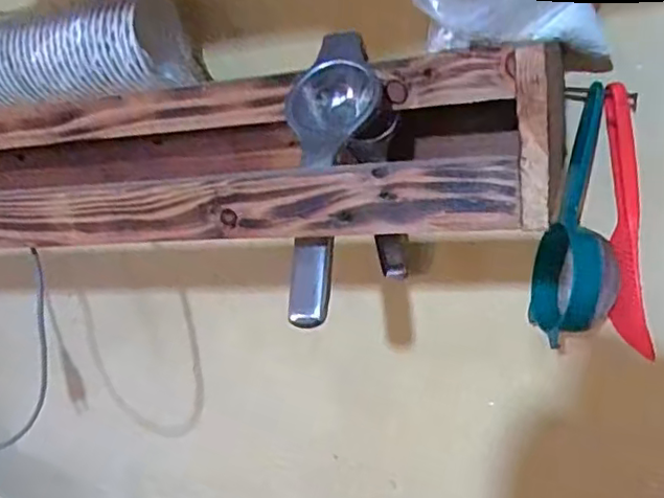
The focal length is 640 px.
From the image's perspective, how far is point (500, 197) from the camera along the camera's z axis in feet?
1.00

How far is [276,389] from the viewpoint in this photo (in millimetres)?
657

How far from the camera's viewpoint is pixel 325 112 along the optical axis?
1.420ft

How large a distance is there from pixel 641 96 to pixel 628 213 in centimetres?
8.5

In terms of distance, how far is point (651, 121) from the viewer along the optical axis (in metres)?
0.45

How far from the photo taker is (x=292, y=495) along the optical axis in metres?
0.71

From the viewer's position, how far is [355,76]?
1.389 feet

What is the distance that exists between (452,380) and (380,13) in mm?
325

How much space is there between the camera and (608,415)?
1.775 ft

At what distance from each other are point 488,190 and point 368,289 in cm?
28.4

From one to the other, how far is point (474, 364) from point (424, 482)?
154 millimetres

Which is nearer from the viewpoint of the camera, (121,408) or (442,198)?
(442,198)

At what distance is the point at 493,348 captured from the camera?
1.840 feet

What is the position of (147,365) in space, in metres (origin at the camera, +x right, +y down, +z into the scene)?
(-0.205, 0.130, 0.722)

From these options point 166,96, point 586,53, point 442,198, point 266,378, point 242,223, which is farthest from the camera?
point 266,378

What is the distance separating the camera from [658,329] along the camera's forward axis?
49.3cm

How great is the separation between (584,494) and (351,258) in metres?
0.30

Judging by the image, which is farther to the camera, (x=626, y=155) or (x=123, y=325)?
(x=123, y=325)

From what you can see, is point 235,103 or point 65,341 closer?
point 235,103

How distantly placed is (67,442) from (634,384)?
656 mm

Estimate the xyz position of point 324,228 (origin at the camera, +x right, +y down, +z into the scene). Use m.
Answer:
(-0.004, -0.011, 0.345)

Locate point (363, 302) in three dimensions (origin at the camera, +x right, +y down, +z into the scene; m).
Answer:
(0.029, 0.050, 0.586)

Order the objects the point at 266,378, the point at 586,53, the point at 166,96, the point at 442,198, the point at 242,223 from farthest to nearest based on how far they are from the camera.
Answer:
the point at 266,378
the point at 166,96
the point at 586,53
the point at 242,223
the point at 442,198
